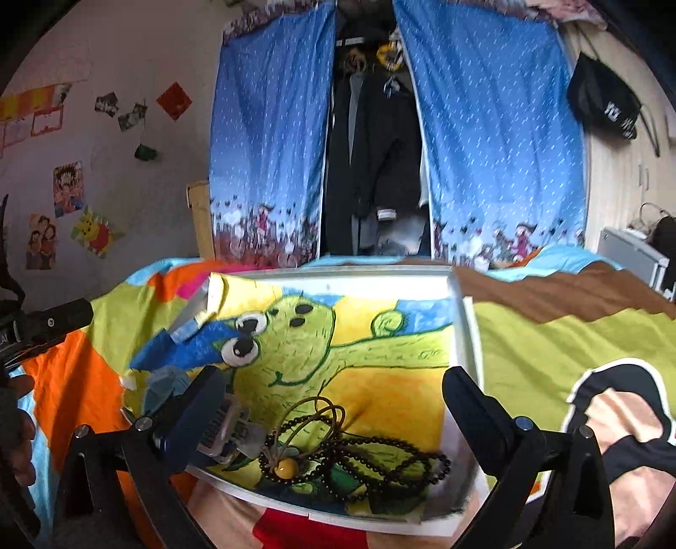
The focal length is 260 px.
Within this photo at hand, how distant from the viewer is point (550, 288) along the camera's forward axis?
0.307 m

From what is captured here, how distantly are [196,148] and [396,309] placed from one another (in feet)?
8.455

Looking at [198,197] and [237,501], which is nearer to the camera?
[237,501]

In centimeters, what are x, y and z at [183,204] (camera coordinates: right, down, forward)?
(-137.5, -81.8, 198.7)

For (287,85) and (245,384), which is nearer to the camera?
(245,384)

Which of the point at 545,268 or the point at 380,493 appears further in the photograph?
the point at 545,268

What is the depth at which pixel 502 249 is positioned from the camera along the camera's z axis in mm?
785

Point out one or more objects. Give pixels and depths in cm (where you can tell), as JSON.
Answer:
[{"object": "shallow white-rimmed tray", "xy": [338, 277], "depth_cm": 32.2}, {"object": "yellow bead", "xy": [287, 468], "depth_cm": 15.9}, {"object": "patchwork bedspread", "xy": [549, 346], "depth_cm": 20.9}, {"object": "black bead necklace", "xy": [380, 465]}]

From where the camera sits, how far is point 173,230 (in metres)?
1.949

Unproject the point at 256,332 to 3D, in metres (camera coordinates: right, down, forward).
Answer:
(-0.095, 0.048, 0.308)

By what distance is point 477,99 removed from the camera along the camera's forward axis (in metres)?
0.607

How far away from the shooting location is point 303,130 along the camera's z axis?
84.2cm

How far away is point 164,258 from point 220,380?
2.352 m

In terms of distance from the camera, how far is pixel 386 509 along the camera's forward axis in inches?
5.15

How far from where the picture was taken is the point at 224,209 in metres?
1.124

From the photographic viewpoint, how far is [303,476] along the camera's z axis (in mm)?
163

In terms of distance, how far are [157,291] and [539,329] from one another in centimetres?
68.3

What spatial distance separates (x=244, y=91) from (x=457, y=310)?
123.2 cm
